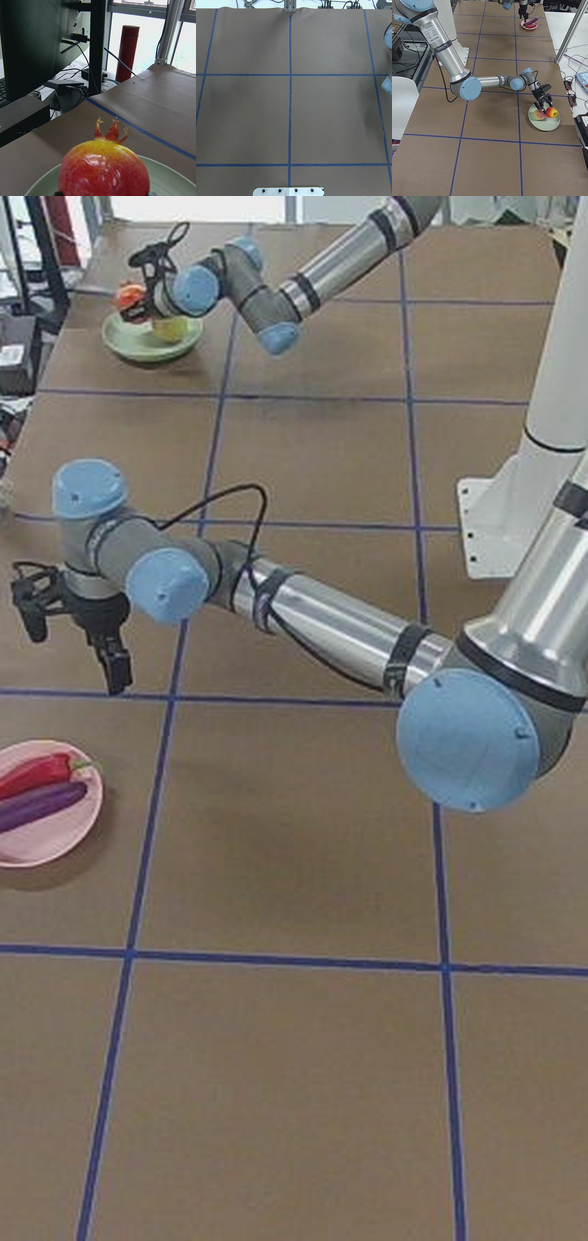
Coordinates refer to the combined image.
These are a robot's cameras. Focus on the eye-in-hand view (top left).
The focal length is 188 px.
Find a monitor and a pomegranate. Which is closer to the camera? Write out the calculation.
Monitor: pixel (39, 40), depth ≈ 38.5 cm
Pomegranate: pixel (104, 167), depth ≈ 13.4 cm
Depths: 13.4 < 38.5
Closer to the camera: pomegranate
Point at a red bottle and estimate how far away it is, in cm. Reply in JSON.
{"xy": [127, 53], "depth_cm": 68.6}
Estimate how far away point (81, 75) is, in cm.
78.7
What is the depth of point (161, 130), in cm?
36.5
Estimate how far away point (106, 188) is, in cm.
12.4
